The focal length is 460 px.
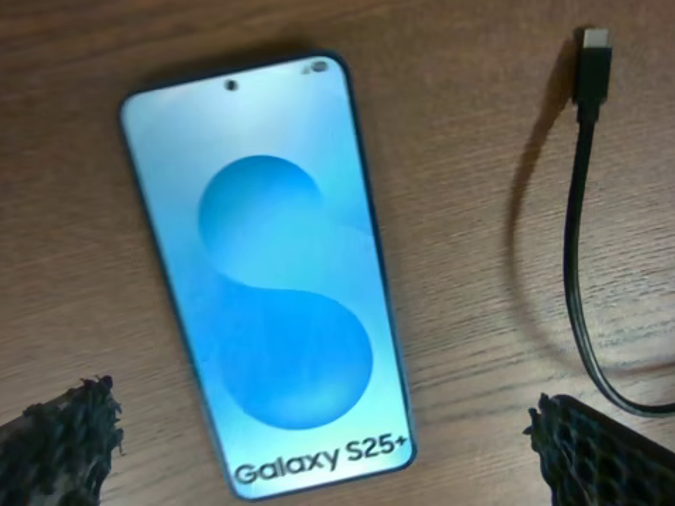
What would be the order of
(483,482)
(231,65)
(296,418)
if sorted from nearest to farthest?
(231,65) → (296,418) → (483,482)

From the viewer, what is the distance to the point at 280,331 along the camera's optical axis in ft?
0.54

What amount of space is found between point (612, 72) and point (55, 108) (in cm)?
19.5

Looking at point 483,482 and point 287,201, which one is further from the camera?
point 483,482

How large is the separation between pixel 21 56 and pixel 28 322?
0.302 ft

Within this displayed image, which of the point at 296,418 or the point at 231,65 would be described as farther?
the point at 296,418

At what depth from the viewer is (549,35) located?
160mm

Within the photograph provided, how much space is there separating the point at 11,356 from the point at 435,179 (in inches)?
6.70

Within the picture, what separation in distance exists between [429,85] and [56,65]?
0.410 ft

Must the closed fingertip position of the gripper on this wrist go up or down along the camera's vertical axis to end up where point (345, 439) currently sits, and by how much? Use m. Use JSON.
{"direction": "down", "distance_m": 0.038}

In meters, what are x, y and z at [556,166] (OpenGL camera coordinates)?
(0.082, 0.032, -0.171)

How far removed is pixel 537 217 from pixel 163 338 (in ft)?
0.49

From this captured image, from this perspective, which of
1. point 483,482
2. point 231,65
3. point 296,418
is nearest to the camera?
point 231,65

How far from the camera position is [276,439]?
0.572ft

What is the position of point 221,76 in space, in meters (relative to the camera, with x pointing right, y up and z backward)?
(-0.037, 0.056, -0.145)

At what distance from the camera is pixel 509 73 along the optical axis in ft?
0.53

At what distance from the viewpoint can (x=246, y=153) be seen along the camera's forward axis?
5.93 inches

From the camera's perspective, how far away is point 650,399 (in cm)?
19.7

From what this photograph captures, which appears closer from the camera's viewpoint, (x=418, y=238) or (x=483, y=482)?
(x=418, y=238)

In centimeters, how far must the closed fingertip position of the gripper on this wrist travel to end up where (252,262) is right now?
7.5

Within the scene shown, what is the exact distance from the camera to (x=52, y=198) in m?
0.16

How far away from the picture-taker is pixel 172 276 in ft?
0.52

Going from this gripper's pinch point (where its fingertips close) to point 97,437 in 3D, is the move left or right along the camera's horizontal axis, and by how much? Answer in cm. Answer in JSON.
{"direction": "left", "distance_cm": 5.0}

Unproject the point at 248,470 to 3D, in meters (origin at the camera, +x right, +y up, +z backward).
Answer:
(-0.035, -0.085, -0.176)

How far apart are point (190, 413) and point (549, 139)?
17.2 centimetres

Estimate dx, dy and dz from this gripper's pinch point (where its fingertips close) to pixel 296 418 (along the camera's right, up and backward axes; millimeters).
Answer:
(-14, -29, -78)

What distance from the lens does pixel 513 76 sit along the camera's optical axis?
162 millimetres
